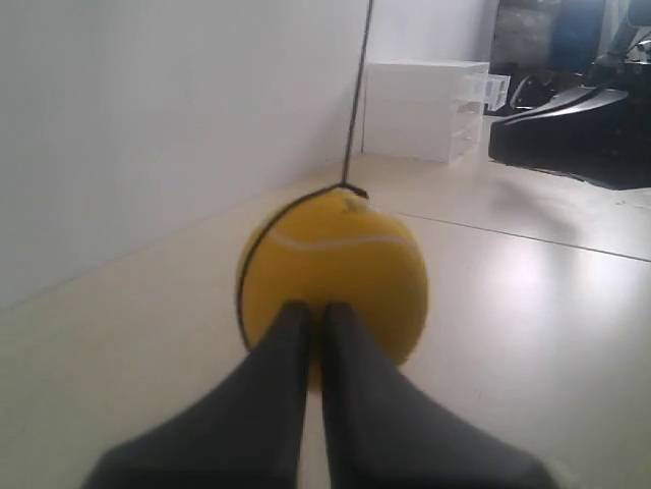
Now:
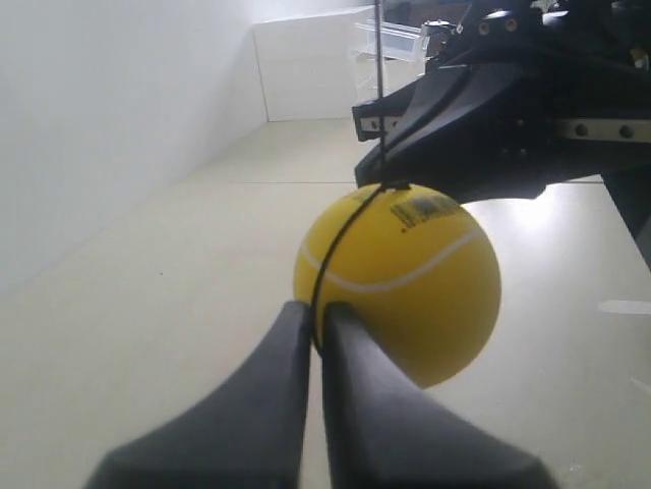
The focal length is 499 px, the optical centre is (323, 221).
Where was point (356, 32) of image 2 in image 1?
[462, 84]
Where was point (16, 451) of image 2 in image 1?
[132, 370]
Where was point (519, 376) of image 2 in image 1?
[562, 409]
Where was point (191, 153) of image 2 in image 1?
[293, 167]
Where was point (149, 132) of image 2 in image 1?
[263, 142]
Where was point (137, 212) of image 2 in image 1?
[240, 208]
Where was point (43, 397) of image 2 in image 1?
[155, 335]
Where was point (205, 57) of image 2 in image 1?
[322, 86]
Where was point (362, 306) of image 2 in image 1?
moved
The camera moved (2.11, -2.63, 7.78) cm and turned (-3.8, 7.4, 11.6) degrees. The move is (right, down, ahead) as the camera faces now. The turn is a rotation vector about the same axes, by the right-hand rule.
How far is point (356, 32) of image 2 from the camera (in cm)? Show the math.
Same point in image 1: (462, 84)
Lens distortion: small
With the camera's turn undone = (462, 84) rotated by (3.8, -7.4, -11.6) degrees = (364, 33)
Shift in x = 364 − 356 = 8 px, too small to triangulate
Depth by eye ≈ 114.0 cm
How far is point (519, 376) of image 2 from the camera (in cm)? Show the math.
Same point in image 1: (562, 409)
Lens distortion: small
With the camera's turn undone = (562, 409) rotated by (3.8, -7.4, -11.6) degrees = (510, 322)
Shift in y = 322 − 376 = -54 px
Pixels from centre = 322 − 221 = 101 px
Depth = (focal length × move down − pixels from centre × move ahead) / shift = (499 × (-2.63) − 101 × 7.78) / (-54) = (-1312.37 − 785.78) / (-54) = -2098.15 / (-54) = 38.9 cm
